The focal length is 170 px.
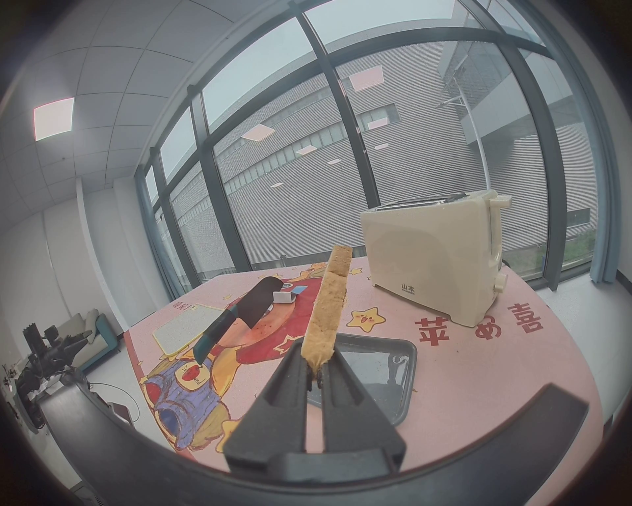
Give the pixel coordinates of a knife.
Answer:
(237, 318)

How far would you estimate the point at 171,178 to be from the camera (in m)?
2.022

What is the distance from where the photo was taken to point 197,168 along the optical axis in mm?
1718

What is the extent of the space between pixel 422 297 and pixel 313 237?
1.247 meters

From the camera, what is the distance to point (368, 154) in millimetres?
1025

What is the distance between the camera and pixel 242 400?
0.549 feet

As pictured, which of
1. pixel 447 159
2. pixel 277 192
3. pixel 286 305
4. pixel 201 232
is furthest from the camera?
pixel 201 232

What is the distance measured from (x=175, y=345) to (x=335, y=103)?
1.541 m

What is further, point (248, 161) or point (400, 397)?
point (248, 161)

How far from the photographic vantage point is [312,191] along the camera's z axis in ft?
4.305

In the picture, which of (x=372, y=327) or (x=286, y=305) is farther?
(x=286, y=305)

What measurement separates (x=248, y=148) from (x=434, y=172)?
1.567 metres

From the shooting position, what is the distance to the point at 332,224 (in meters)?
1.339

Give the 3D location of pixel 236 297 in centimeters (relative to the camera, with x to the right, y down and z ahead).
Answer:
(-26.0, 14.7, 52.2)

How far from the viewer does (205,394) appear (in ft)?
0.584

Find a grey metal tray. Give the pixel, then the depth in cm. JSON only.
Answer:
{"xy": [388, 370], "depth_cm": 16.0}

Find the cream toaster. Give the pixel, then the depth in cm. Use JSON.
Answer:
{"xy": [434, 254], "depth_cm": 19.6}

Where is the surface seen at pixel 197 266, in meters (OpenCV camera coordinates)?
(-1.914, 0.217, 2.447)

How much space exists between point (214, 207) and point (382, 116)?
5.684ft

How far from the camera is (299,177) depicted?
1.314 metres
